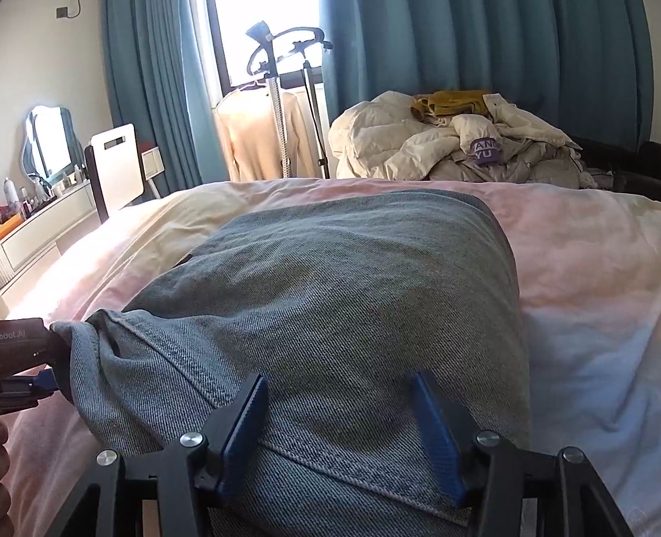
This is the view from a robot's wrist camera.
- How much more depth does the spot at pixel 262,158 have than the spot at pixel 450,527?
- The spot at pixel 262,158 is farther by 1203 millimeters.
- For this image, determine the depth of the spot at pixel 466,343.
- About 128 millimeters.
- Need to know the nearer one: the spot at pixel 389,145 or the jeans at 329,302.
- The jeans at 329,302 is in front.
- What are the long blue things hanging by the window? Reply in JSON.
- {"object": "curtains"}
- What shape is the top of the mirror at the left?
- Rounded, like an arch
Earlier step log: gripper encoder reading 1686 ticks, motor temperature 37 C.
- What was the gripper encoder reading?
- The gripper encoder reading was 1686 ticks.
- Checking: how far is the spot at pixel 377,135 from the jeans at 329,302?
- Best guess: 927 millimeters.
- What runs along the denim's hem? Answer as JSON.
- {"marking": "a line of stitching"}
